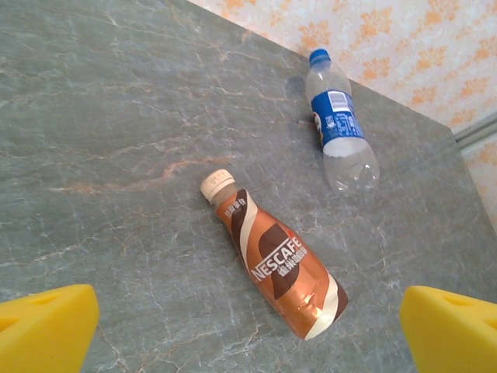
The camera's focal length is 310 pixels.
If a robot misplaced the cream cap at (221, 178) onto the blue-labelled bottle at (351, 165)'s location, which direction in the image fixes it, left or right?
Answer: left
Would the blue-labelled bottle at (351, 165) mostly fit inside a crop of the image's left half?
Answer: no
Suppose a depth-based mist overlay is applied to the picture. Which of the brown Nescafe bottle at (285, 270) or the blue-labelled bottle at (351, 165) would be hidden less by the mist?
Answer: the brown Nescafe bottle
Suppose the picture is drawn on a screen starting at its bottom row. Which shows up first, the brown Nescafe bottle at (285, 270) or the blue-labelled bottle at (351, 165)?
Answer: the brown Nescafe bottle
